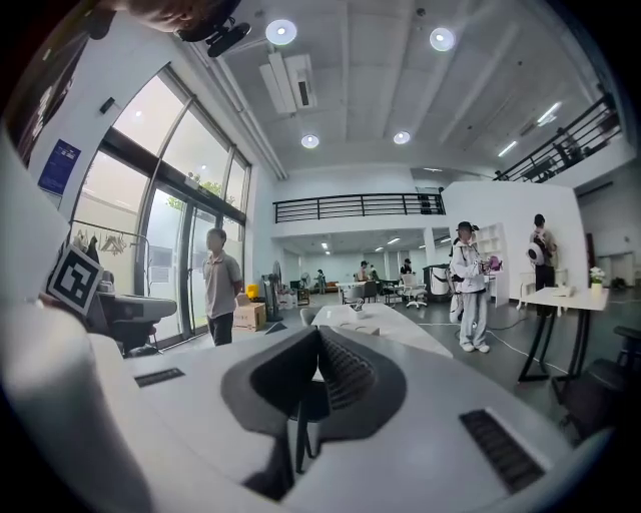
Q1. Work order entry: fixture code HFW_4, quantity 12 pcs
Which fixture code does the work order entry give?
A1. The fixture code given is HFW_4.

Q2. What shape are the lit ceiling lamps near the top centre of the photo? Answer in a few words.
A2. Round, like discs

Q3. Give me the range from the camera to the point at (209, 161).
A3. approx. 2.56 meters

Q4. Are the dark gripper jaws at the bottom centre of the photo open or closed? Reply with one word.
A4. Open

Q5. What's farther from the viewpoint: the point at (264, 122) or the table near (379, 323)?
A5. the point at (264, 122)

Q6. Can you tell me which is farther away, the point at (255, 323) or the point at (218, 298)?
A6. the point at (255, 323)

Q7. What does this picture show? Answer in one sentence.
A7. It is a wide fisheye view of a bright, high-ceilinged workspace with pale tables, tall windows, an upper railing and several people standing or working around the room.

